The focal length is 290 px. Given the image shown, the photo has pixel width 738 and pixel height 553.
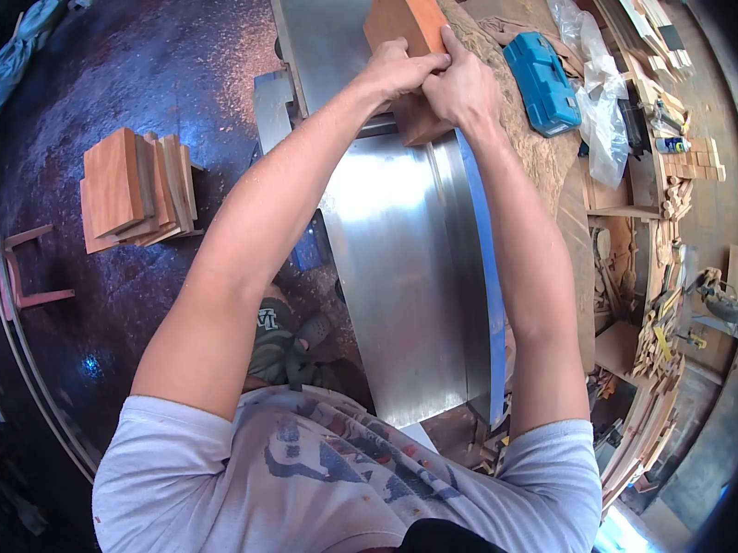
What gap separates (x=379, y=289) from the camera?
19.28 inches

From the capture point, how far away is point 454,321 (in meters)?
0.54

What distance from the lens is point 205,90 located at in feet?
3.19

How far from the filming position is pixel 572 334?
0.749 ft

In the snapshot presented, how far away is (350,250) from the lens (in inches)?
18.35

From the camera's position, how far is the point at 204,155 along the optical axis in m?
1.00

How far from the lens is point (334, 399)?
1.730 ft

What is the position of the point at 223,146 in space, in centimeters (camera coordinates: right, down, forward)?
(-62.3, -56.7, 101.9)

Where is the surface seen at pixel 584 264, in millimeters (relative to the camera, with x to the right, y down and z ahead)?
(1097, -52, 1132)

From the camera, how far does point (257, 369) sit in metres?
0.53

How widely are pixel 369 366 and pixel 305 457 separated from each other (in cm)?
32.9

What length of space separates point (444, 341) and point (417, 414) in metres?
0.18

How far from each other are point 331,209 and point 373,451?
352 millimetres

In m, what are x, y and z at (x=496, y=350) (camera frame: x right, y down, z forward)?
(0.223, 0.129, 0.449)

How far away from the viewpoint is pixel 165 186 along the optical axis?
66.9 centimetres
